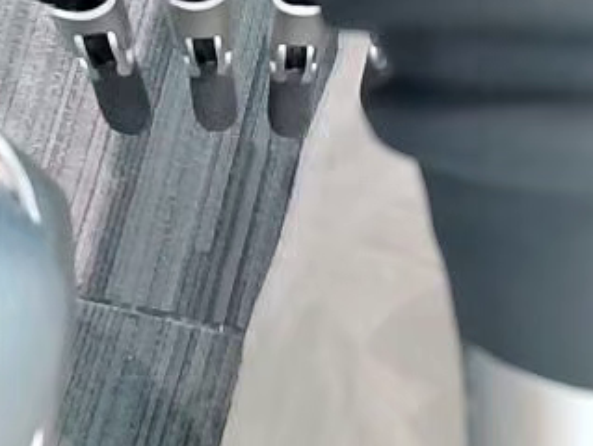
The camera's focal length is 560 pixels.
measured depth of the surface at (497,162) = 5.8 cm
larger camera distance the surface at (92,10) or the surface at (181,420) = The surface at (181,420)
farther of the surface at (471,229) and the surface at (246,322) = The surface at (246,322)
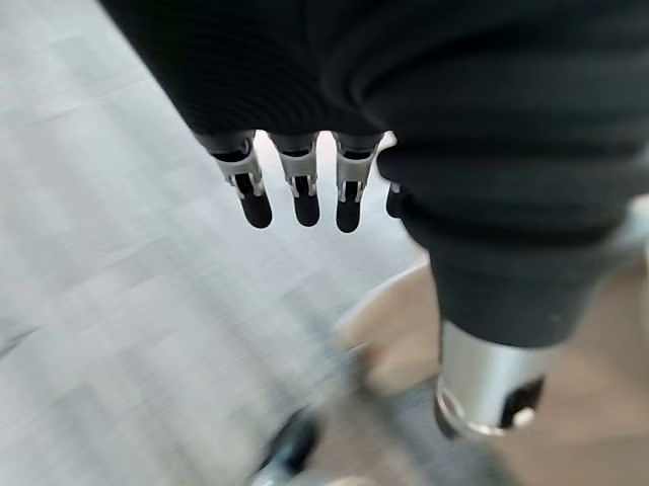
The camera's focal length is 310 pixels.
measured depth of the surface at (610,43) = 4.5 cm
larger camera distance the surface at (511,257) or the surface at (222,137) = The surface at (222,137)
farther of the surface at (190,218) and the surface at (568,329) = The surface at (190,218)
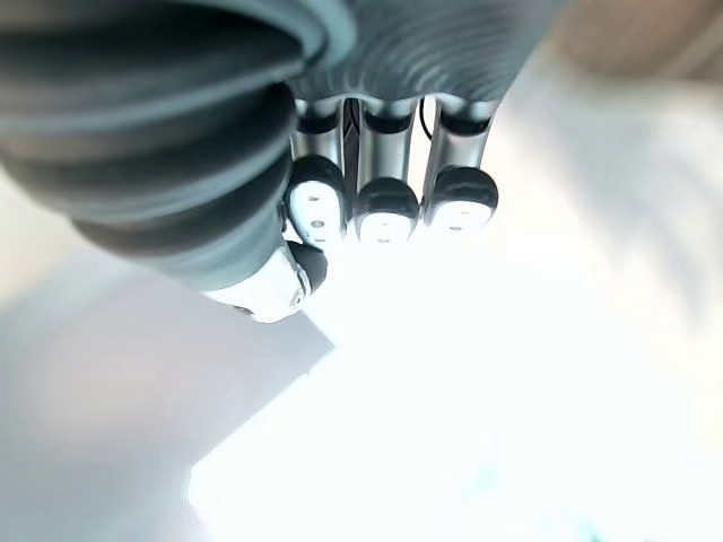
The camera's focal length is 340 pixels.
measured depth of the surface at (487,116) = 10.4 cm
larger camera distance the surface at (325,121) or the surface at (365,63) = The surface at (325,121)
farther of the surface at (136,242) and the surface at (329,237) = The surface at (329,237)
